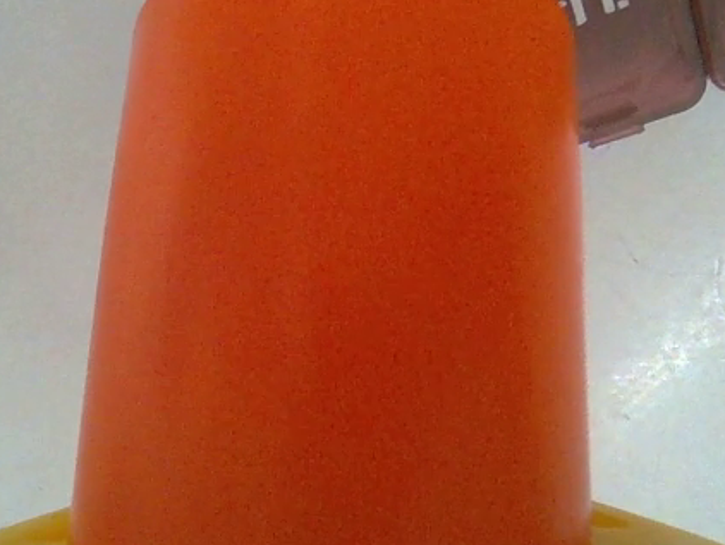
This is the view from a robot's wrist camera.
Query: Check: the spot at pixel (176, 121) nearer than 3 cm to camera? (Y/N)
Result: N
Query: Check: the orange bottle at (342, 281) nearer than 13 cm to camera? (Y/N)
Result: Y
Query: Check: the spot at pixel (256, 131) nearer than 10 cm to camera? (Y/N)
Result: Y
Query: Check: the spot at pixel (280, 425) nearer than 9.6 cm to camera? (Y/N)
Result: Y
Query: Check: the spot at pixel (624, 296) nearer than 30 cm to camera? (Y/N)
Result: Y
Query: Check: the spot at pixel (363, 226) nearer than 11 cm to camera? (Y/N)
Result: Y
